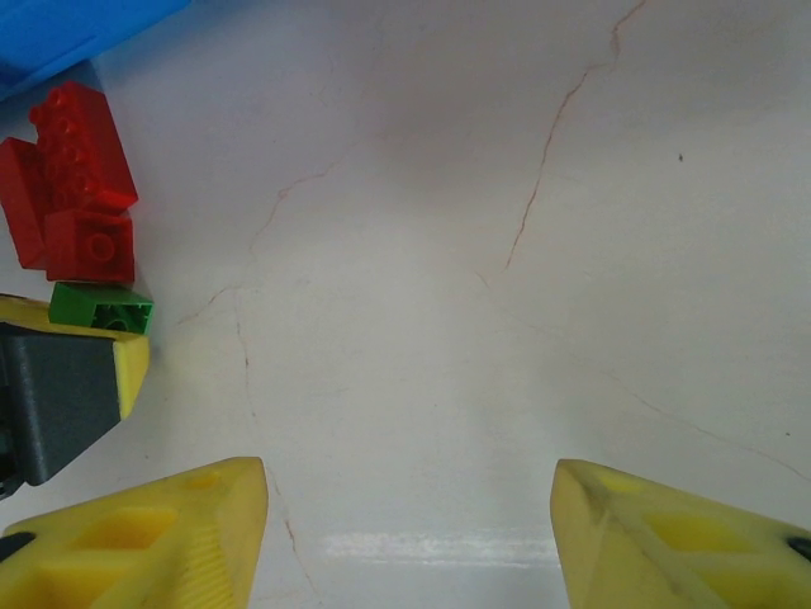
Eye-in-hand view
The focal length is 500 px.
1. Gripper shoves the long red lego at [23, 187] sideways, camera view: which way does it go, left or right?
Left.
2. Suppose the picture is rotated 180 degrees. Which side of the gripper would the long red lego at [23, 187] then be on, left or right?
Right.
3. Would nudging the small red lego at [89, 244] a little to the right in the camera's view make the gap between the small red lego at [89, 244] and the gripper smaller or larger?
Smaller.
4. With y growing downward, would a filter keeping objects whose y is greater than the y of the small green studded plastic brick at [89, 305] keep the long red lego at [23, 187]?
No.
